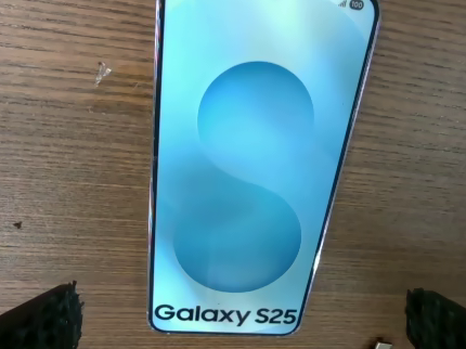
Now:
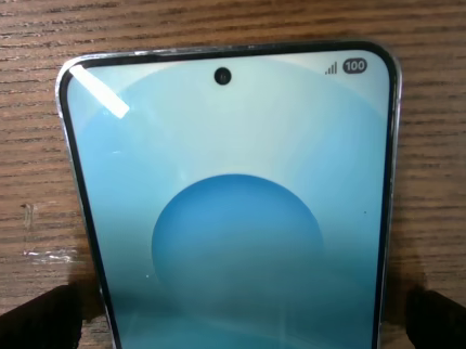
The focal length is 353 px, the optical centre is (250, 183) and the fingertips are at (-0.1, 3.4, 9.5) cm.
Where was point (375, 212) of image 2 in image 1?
[348, 106]
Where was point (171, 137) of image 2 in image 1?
[232, 28]
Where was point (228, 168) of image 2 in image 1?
[263, 57]
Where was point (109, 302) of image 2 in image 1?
[157, 152]
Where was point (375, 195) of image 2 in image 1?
[350, 94]
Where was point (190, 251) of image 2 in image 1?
[224, 114]
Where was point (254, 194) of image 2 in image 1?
[276, 78]
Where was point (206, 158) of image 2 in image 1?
[251, 48]
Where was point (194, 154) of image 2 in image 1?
[244, 43]
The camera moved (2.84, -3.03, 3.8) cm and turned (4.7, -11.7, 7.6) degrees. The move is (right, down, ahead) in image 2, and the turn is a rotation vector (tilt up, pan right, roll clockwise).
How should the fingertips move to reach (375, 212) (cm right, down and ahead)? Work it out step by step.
Match in image 1: (348, 106)
Lens distortion: small
With the camera's turn undone = (348, 106) rotated by (-4.7, 11.7, -7.6) degrees = (419, 113)
Parallax in y = 113 − 212 = -99 px
Pixels from centre = 113 − 183 = -70 px
Depth = (focal length × move down − pixels from centre × move ahead) / parallax = (353 × (-3.03) − (-70) × 3.8) / (-99) = (-1069.59 − (-266)) / (-99) = -803.59 / (-99) = 8.1 cm
Right of the camera = (x − centre x) × depth / focal length = (375 − 250) × 8.1 / 353 = 2.9 cm
Down from the camera = (y − centre y) × depth / focal length = (212 − 183) × 8.1 / 353 = 0.7 cm
Offset = (right, down, depth) − fingertips = (2.9, 0.7, 8.1) − (-0.1, 3.4, 9.5) = (3.0, -2.7, -1.4) cm
Would closing now pinch that exact spot? no
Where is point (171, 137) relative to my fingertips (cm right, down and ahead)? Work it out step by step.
Match in image 1: (232, 28)
Lens distortion: small
With the camera's turn undone = (232, 28) rotated by (-4.7, 11.7, -7.6) degrees = (286, 60)
Parallax in x = 286 − 171 = 115 px
Pixels from centre = 286 − 250 = 36 px
Depth = (focal length × move right − pixels from centre × move ahead) / parallax = (353 × 2.84 − 36 × 3.8) / 115 = (1002.52 − 136.8) / 115 = 865.72 / 115 = 7.5 cm
Right of the camera = (x − centre x) × depth / focal length = (171 − 250) × 7.5 / 353 = -1.7 cm
Down from the camera = (y − centre y) × depth / focal length = (137 − 183) × 7.5 / 353 = -1.0 cm
Offset = (right, down, depth) − fingertips = (-1.7, -1.0, 7.5) − (-0.1, 3.4, 9.5) = (-1.6, -4.4, -2.0) cm
Would closing now pinch that exact spot? no
